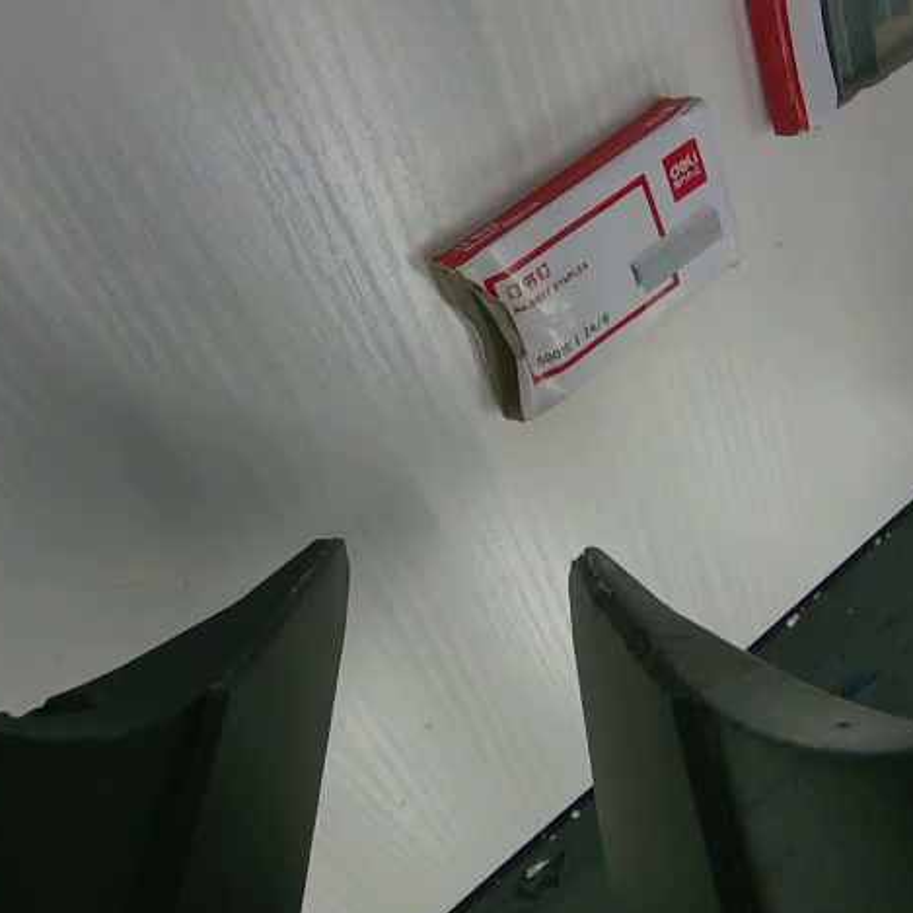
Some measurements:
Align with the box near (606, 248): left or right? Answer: Right.
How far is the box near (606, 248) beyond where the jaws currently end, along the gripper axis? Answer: Close to 5.5 centimeters.
